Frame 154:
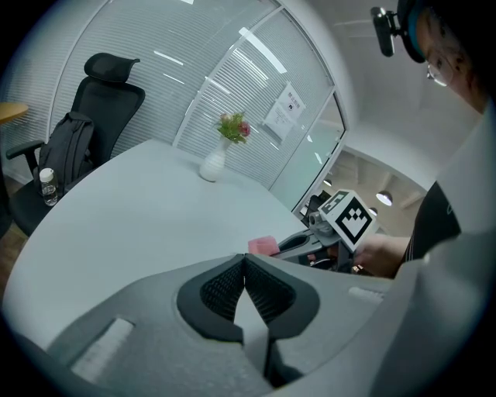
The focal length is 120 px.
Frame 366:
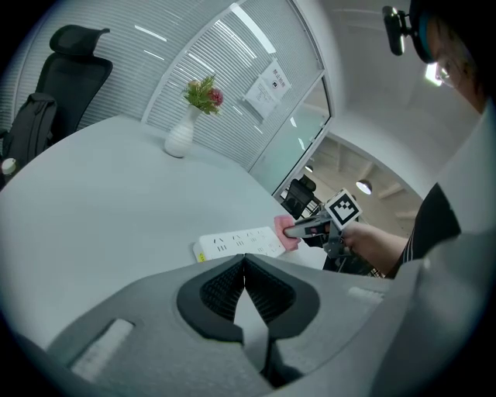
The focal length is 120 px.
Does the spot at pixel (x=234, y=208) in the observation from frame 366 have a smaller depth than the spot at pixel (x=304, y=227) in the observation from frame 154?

yes

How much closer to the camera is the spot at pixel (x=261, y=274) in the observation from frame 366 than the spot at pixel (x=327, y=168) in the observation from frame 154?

1.748 m

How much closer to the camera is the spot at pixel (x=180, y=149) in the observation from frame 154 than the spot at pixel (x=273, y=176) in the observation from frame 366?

1.117 m

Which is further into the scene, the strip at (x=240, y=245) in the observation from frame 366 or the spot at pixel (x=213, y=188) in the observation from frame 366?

the spot at pixel (x=213, y=188) in the observation from frame 366

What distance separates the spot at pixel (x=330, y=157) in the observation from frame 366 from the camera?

approx. 3.918 m

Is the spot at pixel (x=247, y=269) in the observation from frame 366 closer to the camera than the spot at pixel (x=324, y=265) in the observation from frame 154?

yes

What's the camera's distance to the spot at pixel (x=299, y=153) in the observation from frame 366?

approx. 1.874 m

